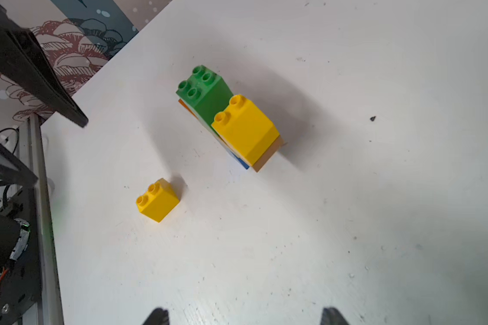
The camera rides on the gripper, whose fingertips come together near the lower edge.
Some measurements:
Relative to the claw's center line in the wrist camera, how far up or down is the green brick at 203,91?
2.9 cm up.
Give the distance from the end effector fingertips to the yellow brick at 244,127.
About 13.3 cm.
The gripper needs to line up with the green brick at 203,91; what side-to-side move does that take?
3.1 cm to the left.
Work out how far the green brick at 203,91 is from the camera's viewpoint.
About 22.8 cm.
